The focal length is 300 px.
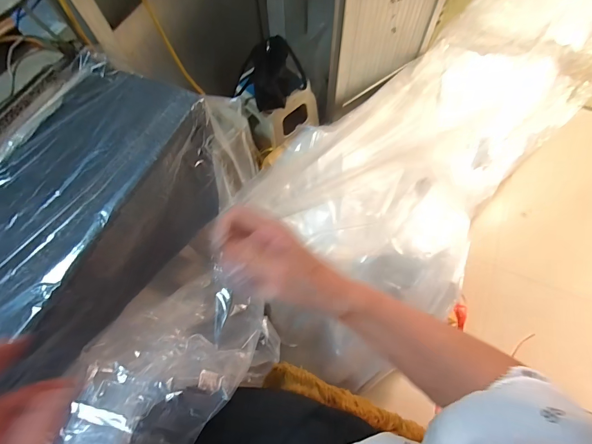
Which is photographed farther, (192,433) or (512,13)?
(512,13)

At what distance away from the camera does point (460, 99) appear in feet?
4.285

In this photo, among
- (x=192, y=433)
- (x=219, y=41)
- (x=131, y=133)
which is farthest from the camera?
(x=219, y=41)

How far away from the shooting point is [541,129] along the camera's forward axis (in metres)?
1.248

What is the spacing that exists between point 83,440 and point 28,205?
0.296 metres

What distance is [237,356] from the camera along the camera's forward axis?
1.599 feet

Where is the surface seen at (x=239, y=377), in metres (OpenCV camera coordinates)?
(-0.085, 0.234, 0.452)

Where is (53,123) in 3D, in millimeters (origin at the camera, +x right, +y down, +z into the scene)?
(-355, -144, 437)

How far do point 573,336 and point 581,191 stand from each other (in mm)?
566

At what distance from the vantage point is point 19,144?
1.365ft

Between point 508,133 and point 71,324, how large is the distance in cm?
137.4

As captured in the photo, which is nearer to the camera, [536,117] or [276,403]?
[276,403]

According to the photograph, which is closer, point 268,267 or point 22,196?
point 268,267

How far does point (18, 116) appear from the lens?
0.440m

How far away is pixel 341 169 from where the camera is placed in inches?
30.51

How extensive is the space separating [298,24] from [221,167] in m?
1.052

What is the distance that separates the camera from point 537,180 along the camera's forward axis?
1.148 m

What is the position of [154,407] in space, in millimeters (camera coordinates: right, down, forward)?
(-189, 247, 399)

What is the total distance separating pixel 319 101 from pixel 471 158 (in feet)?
2.085

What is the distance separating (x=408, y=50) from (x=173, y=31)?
0.926 m

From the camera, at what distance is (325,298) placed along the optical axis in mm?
273

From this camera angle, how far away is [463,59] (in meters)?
1.350

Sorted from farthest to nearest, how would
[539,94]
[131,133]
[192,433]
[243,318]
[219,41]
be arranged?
[539,94]
[219,41]
[243,318]
[131,133]
[192,433]
